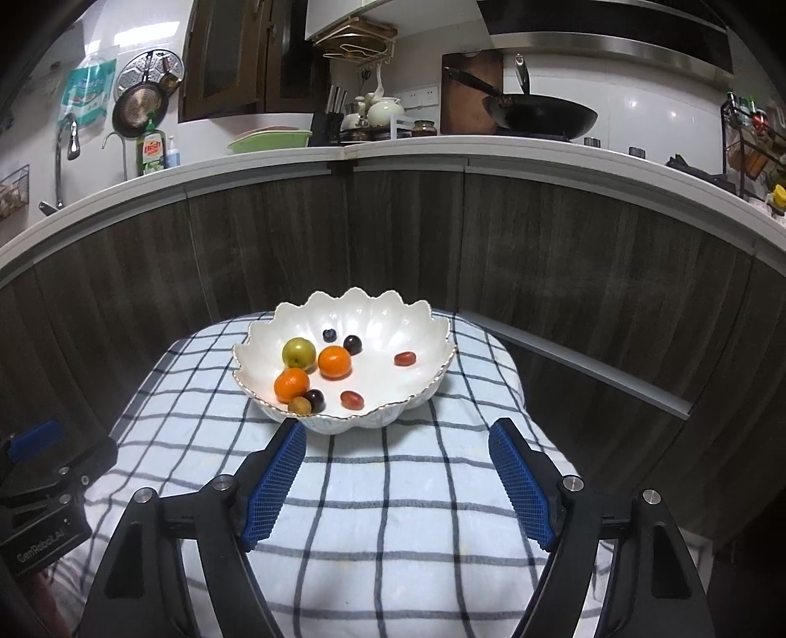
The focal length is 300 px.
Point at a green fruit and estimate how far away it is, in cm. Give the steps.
Position in the image: (298, 351)
Endpoints: (281, 353), (316, 353)
Apparent size = 316 − 281 = 35 px
Physical size ≈ 4.8 cm
Depth = focal length × physical size ÷ apparent size = 300 × 4.8 ÷ 35 = 41.1 cm
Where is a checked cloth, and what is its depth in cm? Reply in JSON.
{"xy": [393, 516], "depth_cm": 23.6}
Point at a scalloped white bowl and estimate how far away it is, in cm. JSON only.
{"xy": [423, 328], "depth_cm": 43.6}
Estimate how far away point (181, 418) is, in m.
0.320
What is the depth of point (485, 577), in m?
0.176
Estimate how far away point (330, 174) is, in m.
0.737
